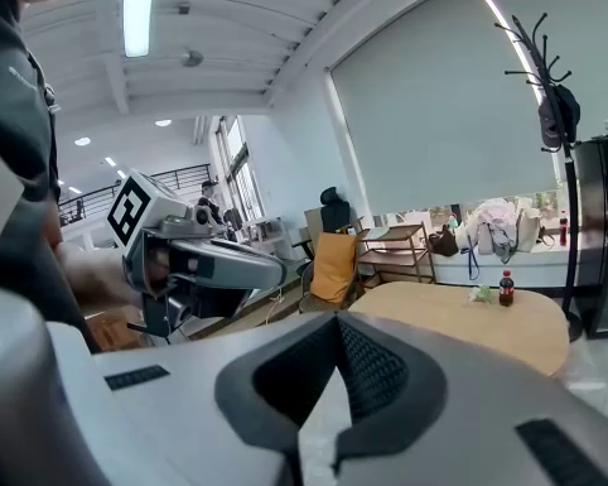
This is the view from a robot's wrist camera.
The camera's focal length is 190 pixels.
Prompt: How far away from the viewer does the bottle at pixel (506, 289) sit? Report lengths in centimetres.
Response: About 49 cm.

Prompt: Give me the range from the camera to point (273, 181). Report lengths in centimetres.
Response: About 321 cm.

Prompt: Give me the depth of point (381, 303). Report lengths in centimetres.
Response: About 97 cm.

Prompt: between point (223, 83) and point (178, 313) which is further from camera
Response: Point (223, 83).

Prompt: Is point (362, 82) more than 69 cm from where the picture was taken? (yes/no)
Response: Yes.

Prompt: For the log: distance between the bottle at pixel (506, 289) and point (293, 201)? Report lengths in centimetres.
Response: About 271 cm.

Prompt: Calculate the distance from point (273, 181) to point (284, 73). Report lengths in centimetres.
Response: About 170 cm.

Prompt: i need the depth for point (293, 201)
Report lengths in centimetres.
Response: About 288 cm.

